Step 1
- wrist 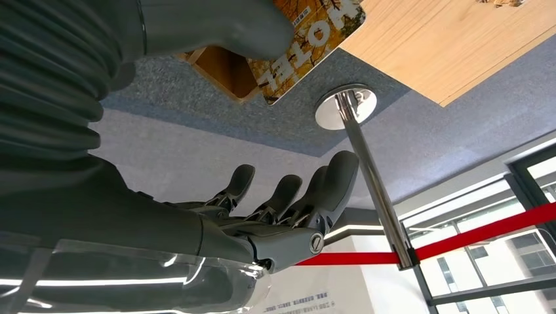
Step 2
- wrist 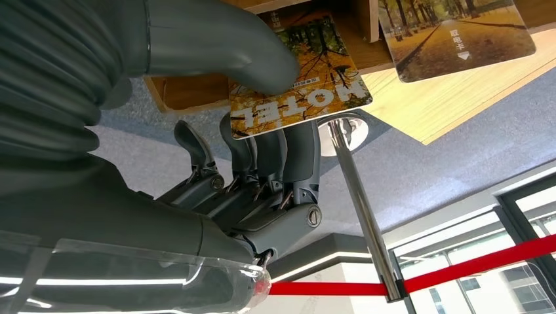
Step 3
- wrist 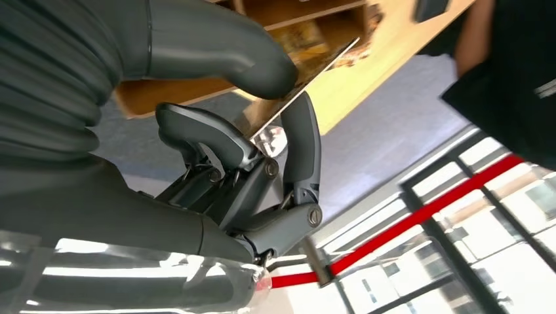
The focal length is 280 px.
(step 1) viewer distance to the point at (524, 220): 833 mm.
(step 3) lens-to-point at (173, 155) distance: 1450 mm.
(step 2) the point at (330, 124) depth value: 1422 mm.
